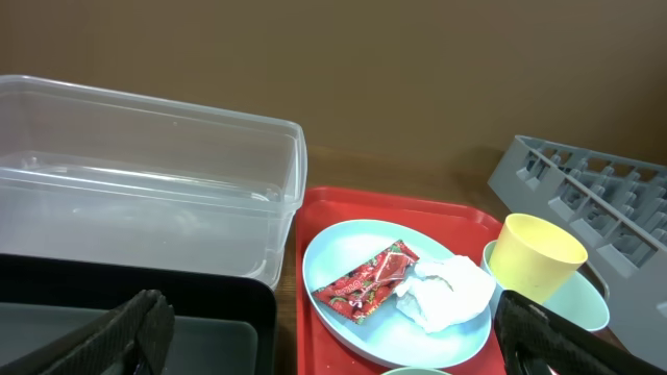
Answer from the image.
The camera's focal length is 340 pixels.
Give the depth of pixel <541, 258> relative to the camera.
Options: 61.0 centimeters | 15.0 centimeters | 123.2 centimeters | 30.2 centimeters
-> 30.2 centimeters
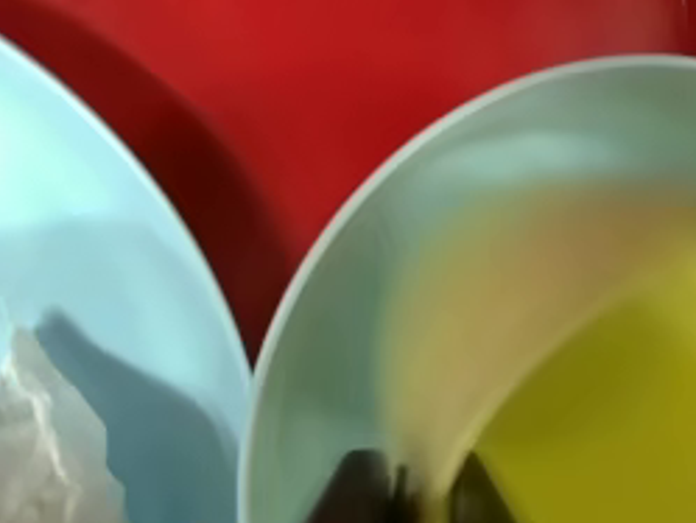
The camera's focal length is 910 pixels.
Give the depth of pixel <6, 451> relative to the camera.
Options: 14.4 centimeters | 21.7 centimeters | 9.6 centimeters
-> 14.4 centimeters
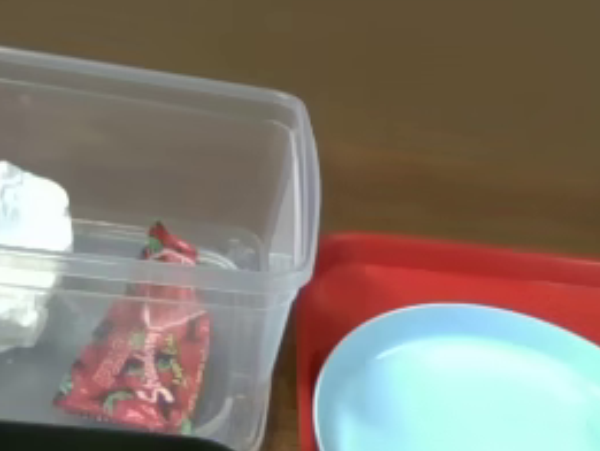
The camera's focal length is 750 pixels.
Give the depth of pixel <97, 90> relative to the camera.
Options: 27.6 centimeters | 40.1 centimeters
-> 40.1 centimeters
